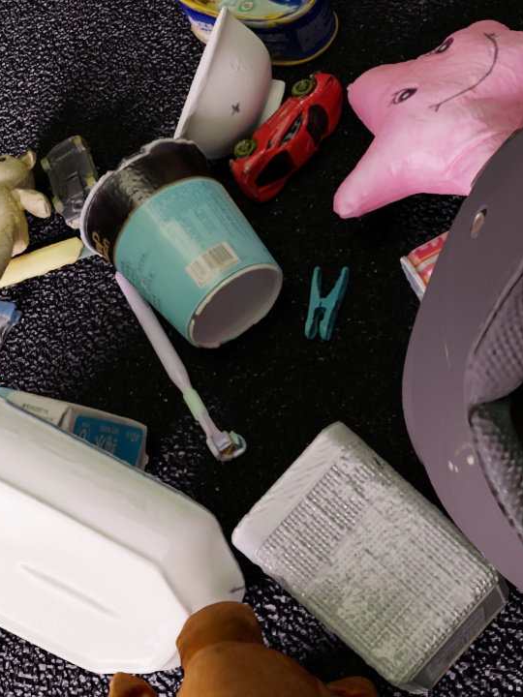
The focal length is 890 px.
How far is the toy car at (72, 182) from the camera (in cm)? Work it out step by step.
Edge pixels: (54, 146), (79, 227)
Real size ≈ 7.1 cm
Size in the image = √((79 - 54)² + (227 - 146)²) = 85 px
Distance from the camera = focal length · real size / size in the image = 890 · 7.1 / 85 = 74.3 cm
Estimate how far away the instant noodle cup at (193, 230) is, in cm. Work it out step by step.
Edge pixels: (119, 165), (244, 332)
Real size ≈ 14.6 cm
Size in the image = √((244 - 119)² + (332 - 165)²) = 209 px
Distance from the camera = focal length · real size / size in the image = 890 · 14.6 / 209 = 62.2 cm
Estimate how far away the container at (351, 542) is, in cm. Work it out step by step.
Edge pixels: (278, 479), (468, 648)
Real size ≈ 13.7 cm
Size in the image = √((468 - 278)² + (648 - 479)²) = 254 px
Distance from the camera = focal length · real size / size in the image = 890 · 13.7 / 254 = 48.0 cm
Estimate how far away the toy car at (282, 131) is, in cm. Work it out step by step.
Edge pixels: (338, 81), (240, 187)
Real size ≈ 10.7 cm
Size in the image = √((338 - 240)² + (187 - 81)²) = 144 px
Distance from the camera = focal length · real size / size in the image = 890 · 10.7 / 144 = 66.1 cm
